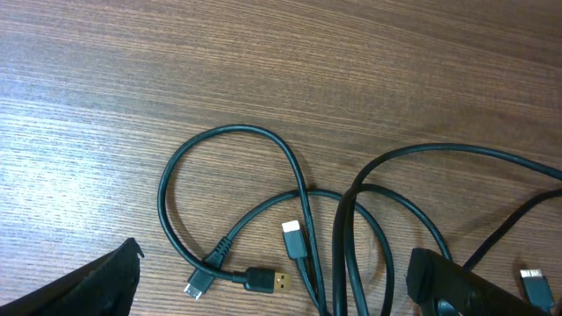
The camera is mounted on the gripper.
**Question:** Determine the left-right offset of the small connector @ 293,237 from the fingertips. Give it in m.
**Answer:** Right 0.011 meters.

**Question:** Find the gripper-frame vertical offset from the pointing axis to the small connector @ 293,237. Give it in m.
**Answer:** Down 0.066 meters.

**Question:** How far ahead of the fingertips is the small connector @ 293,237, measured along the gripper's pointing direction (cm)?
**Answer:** 9.1 centimeters.

